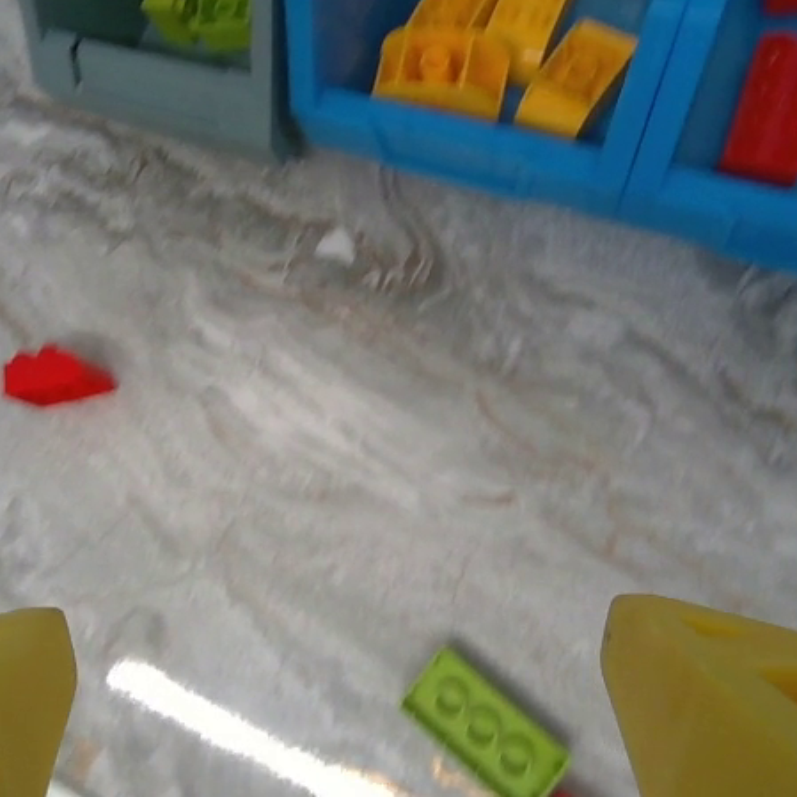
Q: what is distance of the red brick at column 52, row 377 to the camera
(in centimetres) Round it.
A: 35 centimetres.
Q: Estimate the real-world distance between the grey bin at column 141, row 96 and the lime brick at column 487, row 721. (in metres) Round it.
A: 0.33 metres.
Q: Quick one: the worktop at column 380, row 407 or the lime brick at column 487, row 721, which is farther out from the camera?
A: The worktop.
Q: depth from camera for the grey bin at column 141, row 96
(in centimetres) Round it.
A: 35 centimetres.
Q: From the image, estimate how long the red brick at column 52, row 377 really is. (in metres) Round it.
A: 0.05 metres.
